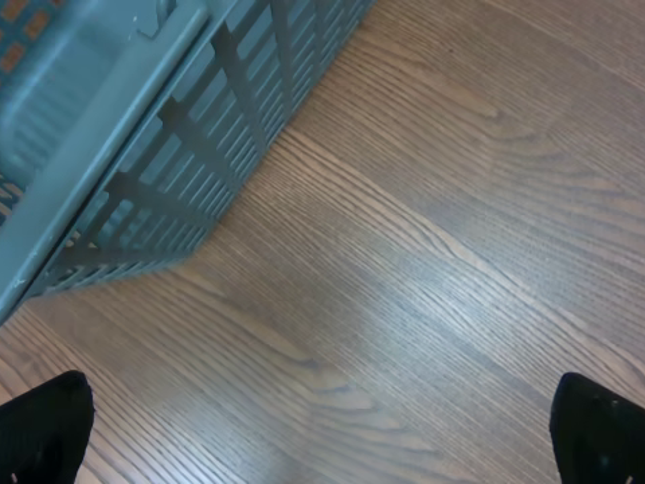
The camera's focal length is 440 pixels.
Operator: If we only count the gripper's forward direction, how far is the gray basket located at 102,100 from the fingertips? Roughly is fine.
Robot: 8 centimetres forward.
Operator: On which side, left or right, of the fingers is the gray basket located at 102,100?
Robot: Confirmed: left.
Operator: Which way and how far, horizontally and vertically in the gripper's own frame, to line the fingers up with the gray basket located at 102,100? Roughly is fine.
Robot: The gripper should go 7 centimetres left and 5 centimetres up.
